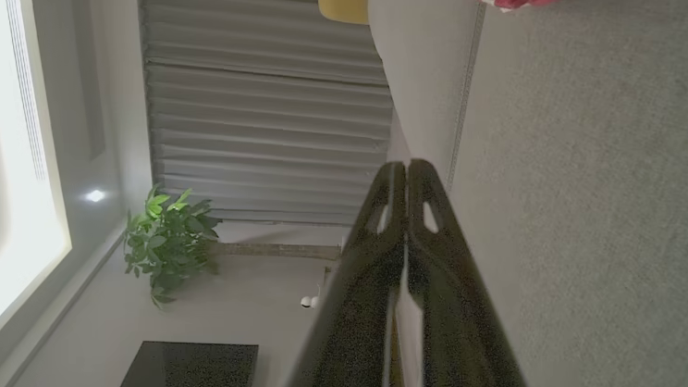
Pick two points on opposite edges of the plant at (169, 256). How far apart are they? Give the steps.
Physical size ~ 71.6 cm
Endpoints: (167, 302), (173, 202)
Apparent size = sqrt((173 - 167)**2 + (302 - 202)**2) = 100 px
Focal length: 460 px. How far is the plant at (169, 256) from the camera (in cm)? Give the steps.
Depth = focal length * physical size / apparent size = 460 * 71.6 / 100 = 329.4 cm
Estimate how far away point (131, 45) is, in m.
3.43
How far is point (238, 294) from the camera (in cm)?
329.4
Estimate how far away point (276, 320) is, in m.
3.11
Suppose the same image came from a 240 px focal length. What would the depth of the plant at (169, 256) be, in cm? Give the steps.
Depth = focal length * physical size / apparent size = 240 * 71.6 / 100 = 171.8 cm
